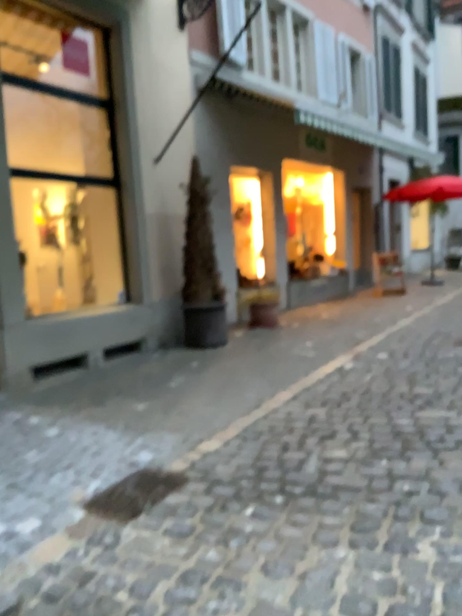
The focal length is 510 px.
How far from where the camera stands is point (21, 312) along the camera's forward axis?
4.62 m

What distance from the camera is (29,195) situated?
16.0 feet

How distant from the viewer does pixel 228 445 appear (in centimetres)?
337

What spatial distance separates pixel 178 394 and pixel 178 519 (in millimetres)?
1907

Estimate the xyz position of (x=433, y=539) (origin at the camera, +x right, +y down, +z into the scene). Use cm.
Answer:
(83, 97, 211)

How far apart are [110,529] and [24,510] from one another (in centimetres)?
56

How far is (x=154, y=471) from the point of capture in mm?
3059

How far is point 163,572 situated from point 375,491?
3.64 feet

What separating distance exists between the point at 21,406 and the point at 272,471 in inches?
91.9

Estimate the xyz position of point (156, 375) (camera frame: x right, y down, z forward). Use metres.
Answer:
(-0.71, 0.72, 5.00)

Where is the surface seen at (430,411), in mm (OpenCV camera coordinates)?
(1365, 749, 3500)

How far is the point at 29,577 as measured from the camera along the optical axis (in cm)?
216

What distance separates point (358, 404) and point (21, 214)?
3417 millimetres

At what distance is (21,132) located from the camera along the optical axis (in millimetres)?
4750

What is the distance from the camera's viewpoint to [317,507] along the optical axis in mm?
2490

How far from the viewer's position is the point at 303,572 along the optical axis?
2008mm

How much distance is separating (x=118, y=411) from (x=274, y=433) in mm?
1295

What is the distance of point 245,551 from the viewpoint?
7.22ft
